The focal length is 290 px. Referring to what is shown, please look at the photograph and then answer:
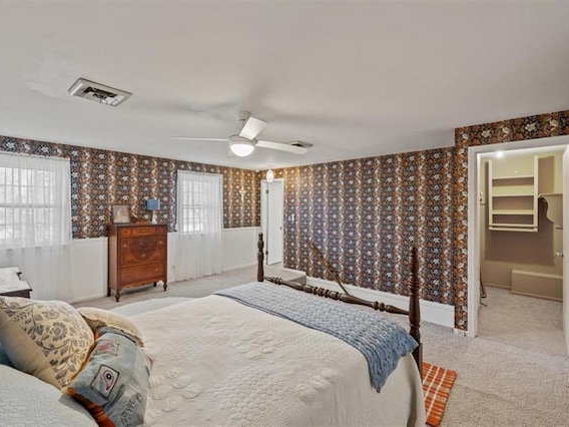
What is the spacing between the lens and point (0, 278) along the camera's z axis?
260 centimetres

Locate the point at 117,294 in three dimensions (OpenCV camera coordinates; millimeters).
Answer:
(-2569, 1239, 4287)

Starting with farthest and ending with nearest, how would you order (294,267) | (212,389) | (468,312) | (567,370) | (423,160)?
(294,267)
(423,160)
(468,312)
(567,370)
(212,389)

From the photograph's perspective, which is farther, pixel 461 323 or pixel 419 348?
pixel 461 323

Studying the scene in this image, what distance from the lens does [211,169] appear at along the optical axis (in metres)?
6.05

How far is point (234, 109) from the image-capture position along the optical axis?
2584mm

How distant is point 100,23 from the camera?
4.52ft

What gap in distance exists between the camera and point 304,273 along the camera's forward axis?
541cm

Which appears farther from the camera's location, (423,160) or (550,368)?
(423,160)

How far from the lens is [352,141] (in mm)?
3872

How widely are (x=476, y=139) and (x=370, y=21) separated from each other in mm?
2517

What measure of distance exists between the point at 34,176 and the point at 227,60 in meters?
3.79

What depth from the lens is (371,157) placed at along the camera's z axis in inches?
193

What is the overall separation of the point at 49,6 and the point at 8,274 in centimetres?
278

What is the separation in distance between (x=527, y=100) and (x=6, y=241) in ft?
19.8

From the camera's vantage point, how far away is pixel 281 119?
9.54ft

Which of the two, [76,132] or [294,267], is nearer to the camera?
[76,132]

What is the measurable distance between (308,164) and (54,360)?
5.16 meters

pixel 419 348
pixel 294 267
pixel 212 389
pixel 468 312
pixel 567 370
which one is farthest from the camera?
pixel 294 267

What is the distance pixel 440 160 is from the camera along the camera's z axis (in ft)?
13.8

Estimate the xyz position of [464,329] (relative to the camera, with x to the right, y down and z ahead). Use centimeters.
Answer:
(211, 136, 344)

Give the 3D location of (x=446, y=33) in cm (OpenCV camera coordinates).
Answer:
(85, -94, 153)

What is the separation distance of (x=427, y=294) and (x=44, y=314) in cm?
442
